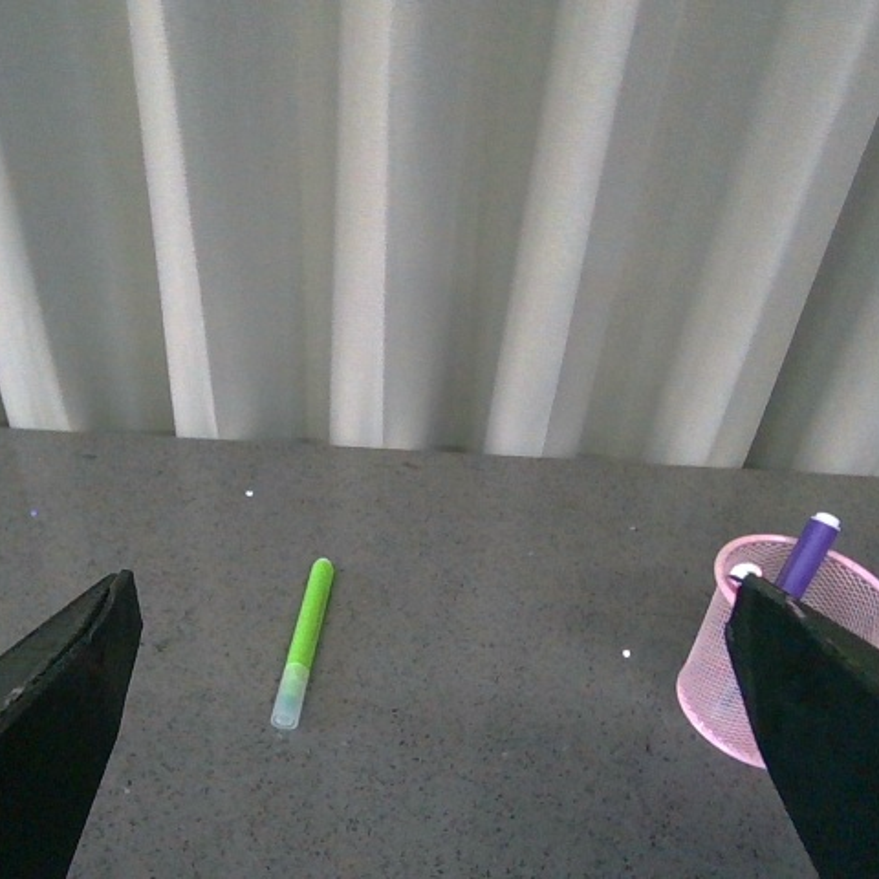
Give the lateral move that would center the gripper on the purple pen. A rough figure will do. Say it as you would aloud.
=> Right eighteen centimetres
how far ahead along the gripper direction is the purple pen
A rough figure will do. Say it as you would aloud.
=> Sixteen centimetres
